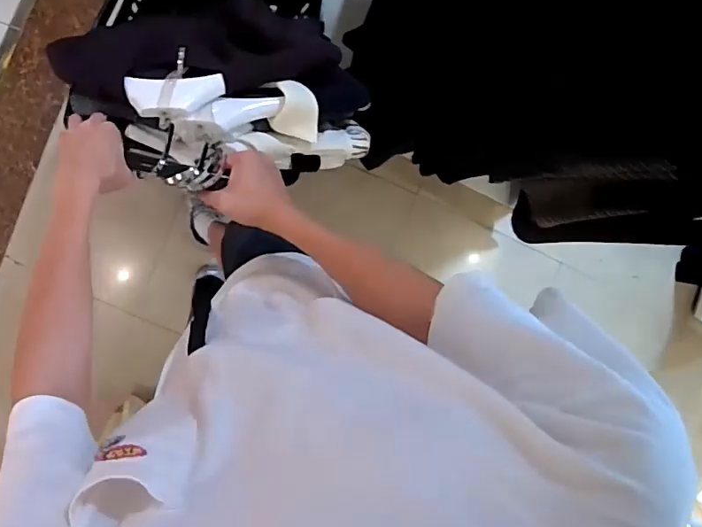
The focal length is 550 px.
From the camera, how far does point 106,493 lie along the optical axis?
1.032 feet

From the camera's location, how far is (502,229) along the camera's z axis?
63.03 inches

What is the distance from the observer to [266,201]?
57.7 cm

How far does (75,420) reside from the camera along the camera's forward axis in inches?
13.41

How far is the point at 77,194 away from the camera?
463mm

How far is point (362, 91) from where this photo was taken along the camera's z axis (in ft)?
2.611

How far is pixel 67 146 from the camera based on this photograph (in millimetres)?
496

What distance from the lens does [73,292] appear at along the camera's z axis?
0.411 metres

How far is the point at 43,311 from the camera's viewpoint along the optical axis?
38.8cm

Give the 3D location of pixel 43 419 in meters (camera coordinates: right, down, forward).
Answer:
(-0.199, 0.116, 0.321)

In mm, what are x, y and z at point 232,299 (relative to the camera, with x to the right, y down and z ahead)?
(-133, 41, 612)
